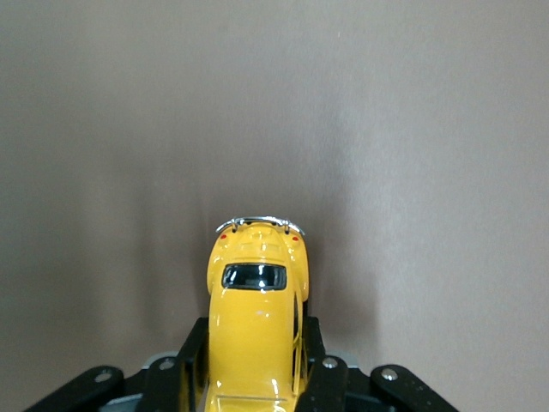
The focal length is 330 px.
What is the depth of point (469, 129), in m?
0.14
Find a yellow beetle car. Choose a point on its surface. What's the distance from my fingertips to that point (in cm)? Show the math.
Where the fingertips would meet: at (256, 335), depth ~ 16.4 cm
Yellow beetle car: at (258, 268), depth ~ 13.4 cm
Forward = object depth - fingertip depth = 13.4 - 16.4 = -3.0 cm
Right of the fingertips ~ 0.3 cm
Down from the fingertips ~ -3.9 cm
Straight-line distance = sqrt(forward**2 + right**2 + down**2) = sqrt((-3.0)**2 + 0.3**2 + (-3.9)**2) = 4.9 cm
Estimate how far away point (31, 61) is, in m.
0.16
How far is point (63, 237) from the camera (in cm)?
16.2
